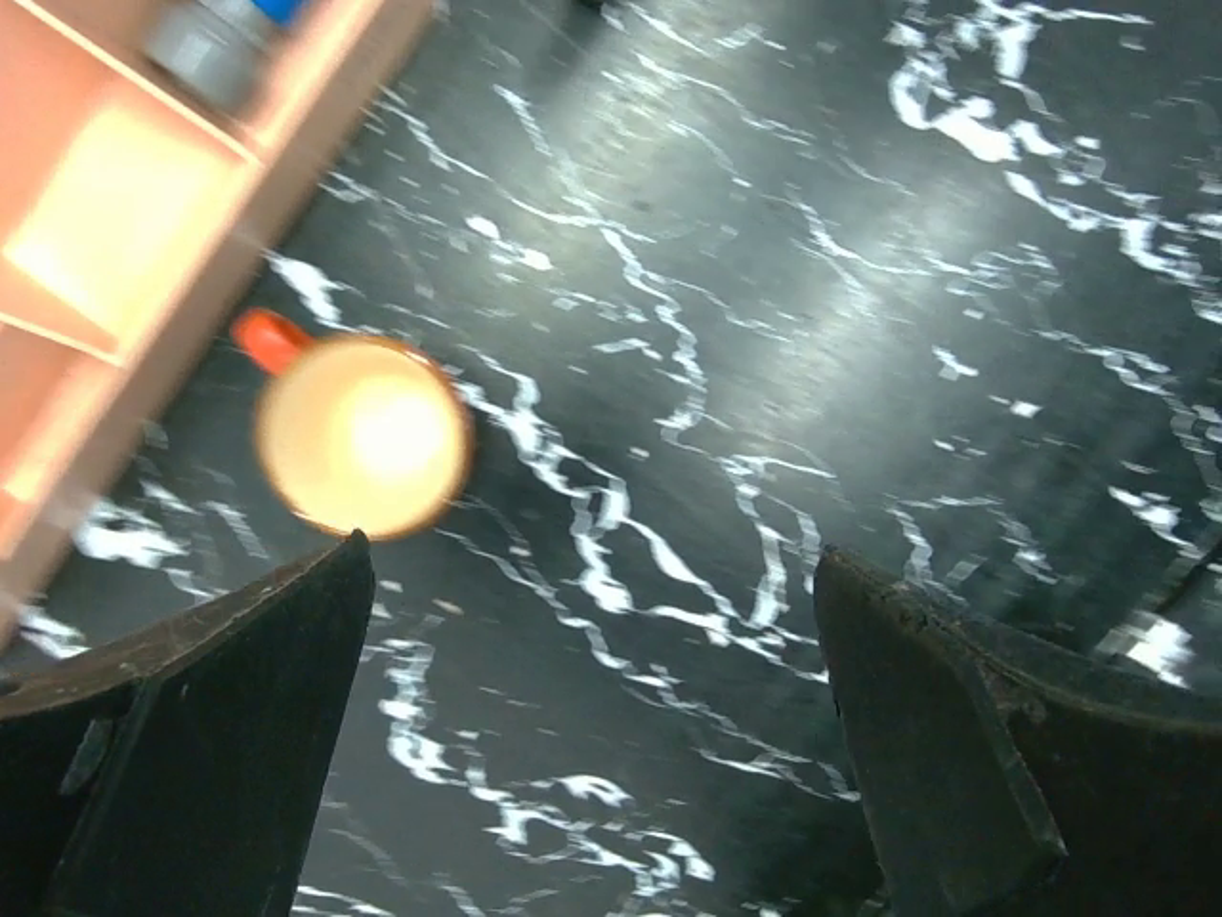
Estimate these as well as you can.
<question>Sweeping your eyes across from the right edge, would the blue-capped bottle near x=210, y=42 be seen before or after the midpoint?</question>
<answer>after</answer>
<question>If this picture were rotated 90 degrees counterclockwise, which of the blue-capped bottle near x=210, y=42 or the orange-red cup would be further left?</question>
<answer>the blue-capped bottle</answer>
